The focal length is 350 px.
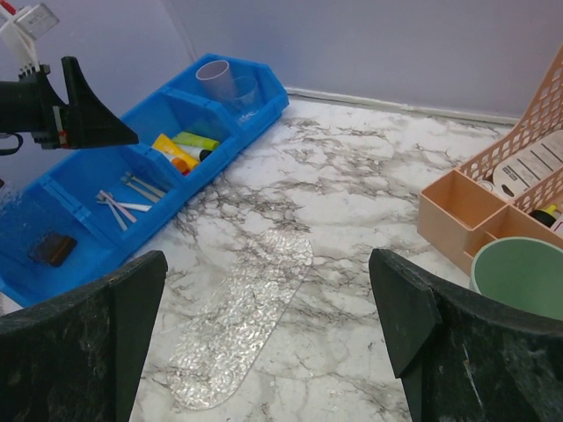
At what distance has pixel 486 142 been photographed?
593 mm

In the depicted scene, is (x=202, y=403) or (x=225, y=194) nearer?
(x=202, y=403)

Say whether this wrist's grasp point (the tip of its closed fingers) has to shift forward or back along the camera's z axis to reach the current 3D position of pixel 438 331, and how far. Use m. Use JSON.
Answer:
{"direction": "back", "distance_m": 0.062}

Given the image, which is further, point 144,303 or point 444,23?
point 444,23

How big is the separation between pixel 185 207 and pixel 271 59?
1.373 ft

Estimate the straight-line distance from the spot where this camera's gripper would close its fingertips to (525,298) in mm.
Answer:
336

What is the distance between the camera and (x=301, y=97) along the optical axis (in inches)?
32.36

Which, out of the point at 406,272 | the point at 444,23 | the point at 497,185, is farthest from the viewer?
the point at 444,23

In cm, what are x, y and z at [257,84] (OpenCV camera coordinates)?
(-5.7, -28.1, 76.0)

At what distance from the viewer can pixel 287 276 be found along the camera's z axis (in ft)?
1.714

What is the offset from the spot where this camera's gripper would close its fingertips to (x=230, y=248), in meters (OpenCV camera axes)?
(-0.082, 0.042, 0.433)

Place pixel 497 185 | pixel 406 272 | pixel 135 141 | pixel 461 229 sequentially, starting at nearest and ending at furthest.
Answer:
pixel 406 272, pixel 461 229, pixel 135 141, pixel 497 185

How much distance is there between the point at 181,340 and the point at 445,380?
47.6 cm

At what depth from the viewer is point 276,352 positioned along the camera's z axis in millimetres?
455

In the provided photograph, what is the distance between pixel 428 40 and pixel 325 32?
8.04 inches

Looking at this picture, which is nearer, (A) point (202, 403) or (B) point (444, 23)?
(A) point (202, 403)

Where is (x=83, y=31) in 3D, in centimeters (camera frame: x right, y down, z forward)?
(-42.4, -38.5, 72.6)

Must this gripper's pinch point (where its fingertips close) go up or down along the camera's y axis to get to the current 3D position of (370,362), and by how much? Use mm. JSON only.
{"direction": "down", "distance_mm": 165}

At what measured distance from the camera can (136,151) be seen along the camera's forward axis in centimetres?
63.1

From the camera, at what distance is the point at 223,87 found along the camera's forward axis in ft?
2.528

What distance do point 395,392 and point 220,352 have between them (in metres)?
0.229

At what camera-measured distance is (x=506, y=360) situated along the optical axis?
0.061 m

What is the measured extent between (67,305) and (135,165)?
68.9 centimetres

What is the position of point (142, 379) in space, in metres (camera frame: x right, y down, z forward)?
(-0.196, 0.231, 0.475)

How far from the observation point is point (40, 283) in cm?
62.4

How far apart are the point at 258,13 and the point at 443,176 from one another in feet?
1.786

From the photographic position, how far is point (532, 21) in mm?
504
